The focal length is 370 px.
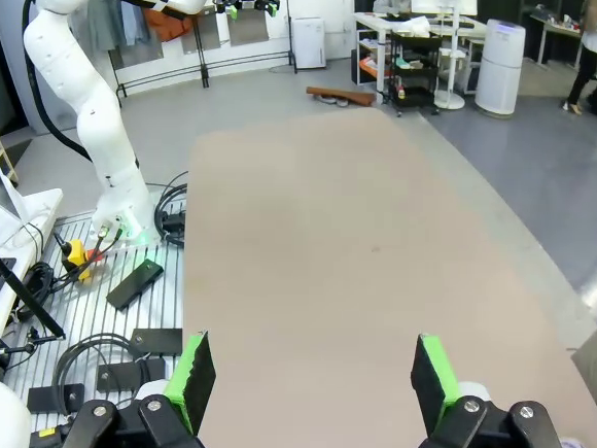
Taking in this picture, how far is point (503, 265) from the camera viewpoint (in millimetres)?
622

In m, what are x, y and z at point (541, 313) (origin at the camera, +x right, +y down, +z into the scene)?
(0.418, 0.149, 0.534)

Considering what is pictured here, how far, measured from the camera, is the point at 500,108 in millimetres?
2962

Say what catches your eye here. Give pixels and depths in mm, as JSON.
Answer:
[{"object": "metal grate", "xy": [99, 322], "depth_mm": 759}]

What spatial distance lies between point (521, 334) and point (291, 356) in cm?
37.1

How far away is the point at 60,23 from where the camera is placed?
0.58 m

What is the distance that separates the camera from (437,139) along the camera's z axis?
269.7cm

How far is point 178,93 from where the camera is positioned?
3828mm

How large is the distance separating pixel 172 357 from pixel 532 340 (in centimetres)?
66.1

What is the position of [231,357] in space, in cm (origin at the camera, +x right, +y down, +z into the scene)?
(-10.1, 20.0, 53.0)

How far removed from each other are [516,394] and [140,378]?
2.145 feet

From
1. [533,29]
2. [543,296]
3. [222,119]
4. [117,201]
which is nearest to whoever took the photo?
[117,201]

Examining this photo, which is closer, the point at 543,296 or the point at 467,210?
the point at 467,210

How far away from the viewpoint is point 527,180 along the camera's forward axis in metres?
2.28

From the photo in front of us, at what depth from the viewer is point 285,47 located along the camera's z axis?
409.0cm

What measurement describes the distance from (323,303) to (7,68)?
522.9cm

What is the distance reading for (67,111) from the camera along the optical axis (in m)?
3.41

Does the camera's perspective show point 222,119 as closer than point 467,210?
No
